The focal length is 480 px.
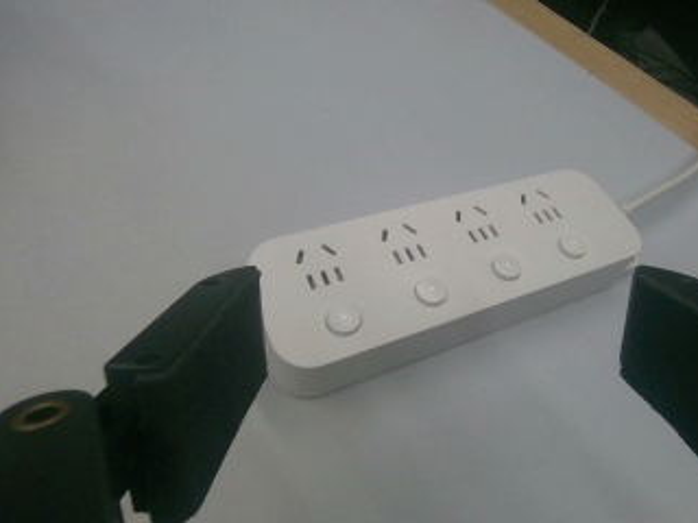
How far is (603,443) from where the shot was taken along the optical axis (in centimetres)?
21.0

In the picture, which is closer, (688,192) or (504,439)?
(504,439)

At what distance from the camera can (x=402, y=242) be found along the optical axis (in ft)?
0.74

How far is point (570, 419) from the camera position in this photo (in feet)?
0.71

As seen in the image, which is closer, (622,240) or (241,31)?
(622,240)

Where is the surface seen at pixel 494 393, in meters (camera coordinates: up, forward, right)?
(-0.063, 0.220, 0.069)

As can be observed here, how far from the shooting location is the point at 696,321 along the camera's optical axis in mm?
74

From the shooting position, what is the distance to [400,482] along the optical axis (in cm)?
19.4

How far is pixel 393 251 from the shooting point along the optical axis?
223 millimetres

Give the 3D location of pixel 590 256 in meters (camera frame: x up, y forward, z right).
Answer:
(0.003, 0.233, 0.124)

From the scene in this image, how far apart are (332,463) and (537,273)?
128 millimetres

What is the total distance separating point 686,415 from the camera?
0.255 ft

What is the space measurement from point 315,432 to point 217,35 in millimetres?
307

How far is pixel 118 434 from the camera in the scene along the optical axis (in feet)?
0.21

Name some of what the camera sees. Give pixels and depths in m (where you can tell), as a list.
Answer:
- cord [692,168]
- power strip [441,271]: 0.219 m

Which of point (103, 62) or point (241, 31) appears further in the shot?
point (241, 31)

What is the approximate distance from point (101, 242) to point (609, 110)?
14.52 inches

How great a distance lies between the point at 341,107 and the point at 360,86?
0.03 meters
